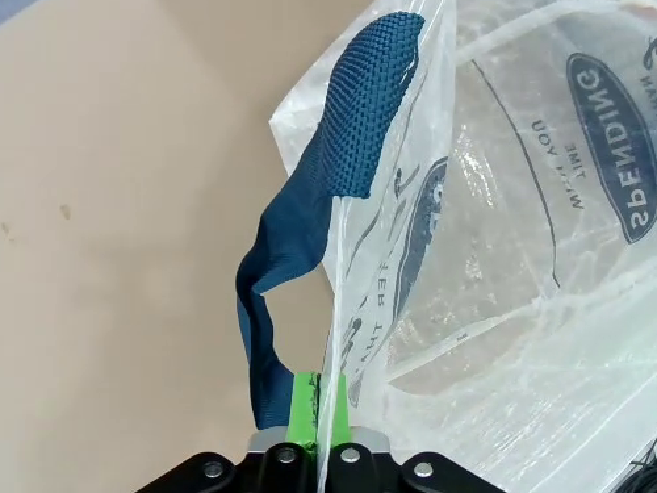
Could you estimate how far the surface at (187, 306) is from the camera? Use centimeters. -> 36.6 centimeters
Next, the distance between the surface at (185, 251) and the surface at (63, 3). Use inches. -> 9.9 inches
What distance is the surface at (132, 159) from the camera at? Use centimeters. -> 35.5 centimeters
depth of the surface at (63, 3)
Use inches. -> 13.3 inches
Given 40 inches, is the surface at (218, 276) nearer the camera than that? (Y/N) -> Y
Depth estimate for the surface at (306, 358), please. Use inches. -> 15.2 inches
